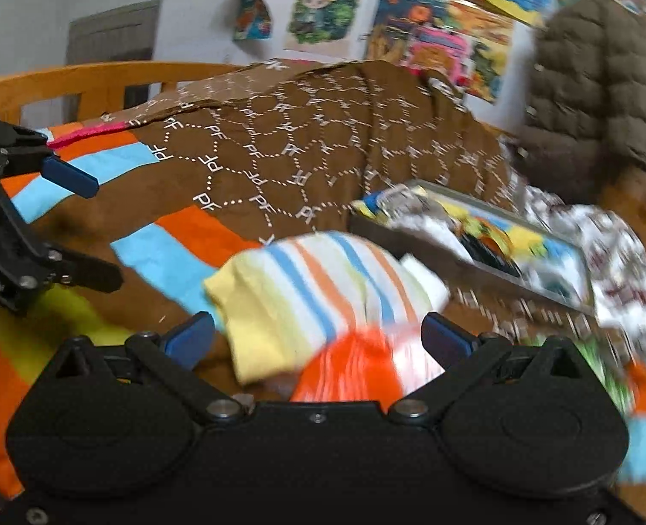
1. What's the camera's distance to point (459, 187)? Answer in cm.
61.6
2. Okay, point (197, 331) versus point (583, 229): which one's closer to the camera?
point (197, 331)
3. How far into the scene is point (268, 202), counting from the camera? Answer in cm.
39.2
